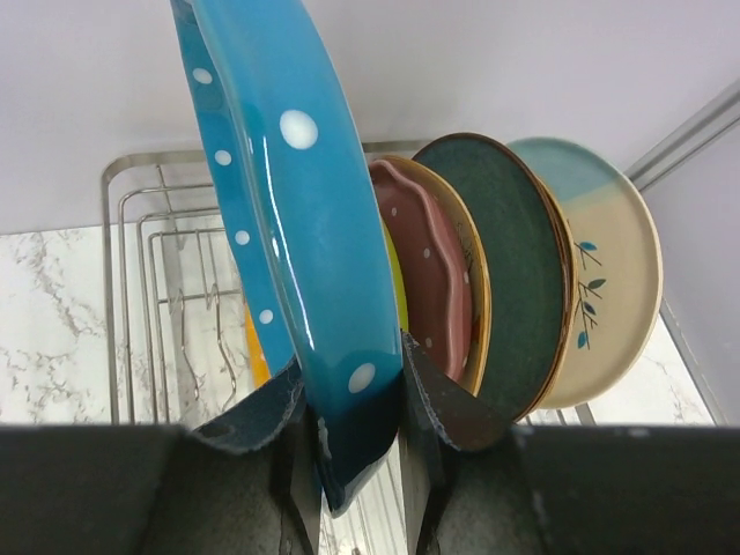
Between the pink plate at (428, 289) and pixel (263, 279), the object deeper in the scene is the pink plate at (428, 289).
The range from the camera to pixel (405, 397) is 10.2 cm.
The estimated distance from the dish rack at (150, 266) to pixel (183, 241) is 3.6 cm.
Seen from the camera, the dish rack at (150, 266) lies at a depth of 39.8 cm.
The camera is separated from pixel (183, 241) by 41.4 cm.
The estimated depth of pixel (641, 118) from the camera is 47.8 cm.
In this image, the depth of pixel (614, 183) is roughly 29.0 cm.
